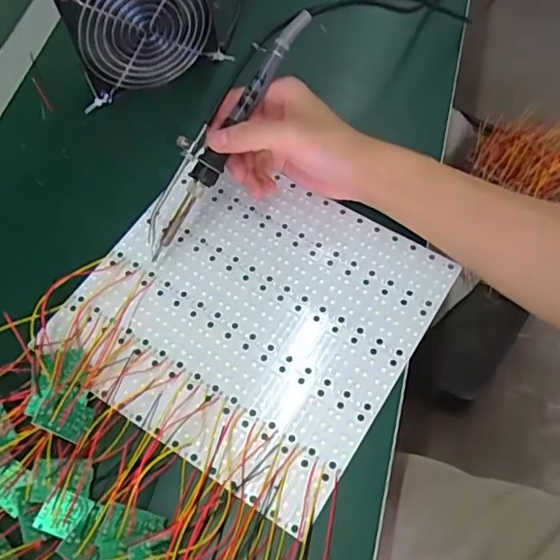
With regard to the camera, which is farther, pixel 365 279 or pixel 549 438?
pixel 549 438

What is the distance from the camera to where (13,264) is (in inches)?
19.59

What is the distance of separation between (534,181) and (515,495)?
3.028 feet

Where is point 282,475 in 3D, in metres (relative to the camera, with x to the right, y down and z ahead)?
(0.002, 0.128, 0.370)

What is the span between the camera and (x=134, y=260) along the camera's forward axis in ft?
1.469

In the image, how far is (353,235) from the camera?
45.1 cm

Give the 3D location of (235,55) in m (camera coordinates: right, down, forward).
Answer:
(-0.042, -0.213, 0.540)

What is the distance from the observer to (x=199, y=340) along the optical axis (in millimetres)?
416

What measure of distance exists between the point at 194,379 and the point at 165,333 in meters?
0.043

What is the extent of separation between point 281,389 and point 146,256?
0.492ft

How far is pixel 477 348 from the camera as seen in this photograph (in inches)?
41.55

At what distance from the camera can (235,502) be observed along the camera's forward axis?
0.365 m

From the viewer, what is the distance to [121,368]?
403mm

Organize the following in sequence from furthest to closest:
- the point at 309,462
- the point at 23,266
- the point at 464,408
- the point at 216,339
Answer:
the point at 464,408 > the point at 23,266 > the point at 216,339 > the point at 309,462

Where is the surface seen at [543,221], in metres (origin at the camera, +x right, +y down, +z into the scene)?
(0.177, -0.039, 0.380)

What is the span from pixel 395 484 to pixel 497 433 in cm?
63.0

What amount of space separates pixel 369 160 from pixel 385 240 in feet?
0.222

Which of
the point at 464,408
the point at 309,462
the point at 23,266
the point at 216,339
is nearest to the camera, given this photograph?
the point at 309,462

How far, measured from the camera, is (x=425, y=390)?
1046mm

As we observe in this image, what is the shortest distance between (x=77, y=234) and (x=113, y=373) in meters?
0.159

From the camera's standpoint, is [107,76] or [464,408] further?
[464,408]

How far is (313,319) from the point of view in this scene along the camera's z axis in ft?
1.380

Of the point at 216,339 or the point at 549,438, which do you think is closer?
the point at 216,339
